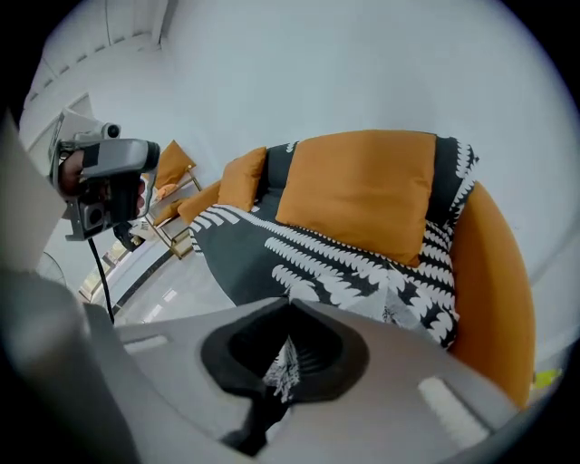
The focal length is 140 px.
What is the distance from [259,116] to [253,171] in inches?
13.14

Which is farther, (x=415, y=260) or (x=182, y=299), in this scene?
(x=182, y=299)

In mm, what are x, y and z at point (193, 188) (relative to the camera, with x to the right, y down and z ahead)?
(-1094, -466, 1322)

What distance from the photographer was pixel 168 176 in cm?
105.5

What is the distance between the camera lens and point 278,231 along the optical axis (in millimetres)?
517

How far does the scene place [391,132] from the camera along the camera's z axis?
29.2 cm

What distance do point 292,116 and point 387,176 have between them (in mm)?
535

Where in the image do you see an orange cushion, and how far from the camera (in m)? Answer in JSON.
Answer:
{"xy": [362, 190], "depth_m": 0.343}

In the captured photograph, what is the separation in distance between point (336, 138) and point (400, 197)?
0.285 metres

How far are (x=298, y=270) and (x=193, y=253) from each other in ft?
4.606

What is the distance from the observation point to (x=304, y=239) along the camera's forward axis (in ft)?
1.451

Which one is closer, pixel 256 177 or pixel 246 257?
pixel 246 257

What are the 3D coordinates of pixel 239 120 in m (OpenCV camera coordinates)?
(-0.337, -0.732, 0.733)

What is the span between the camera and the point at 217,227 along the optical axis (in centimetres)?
71.0

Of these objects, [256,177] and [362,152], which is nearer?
[362,152]

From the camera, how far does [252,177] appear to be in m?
0.727

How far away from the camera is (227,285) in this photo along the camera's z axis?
1.466 ft

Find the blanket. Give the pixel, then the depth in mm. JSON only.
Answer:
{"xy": [300, 264], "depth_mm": 381}

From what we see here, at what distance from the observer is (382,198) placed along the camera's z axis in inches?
12.23
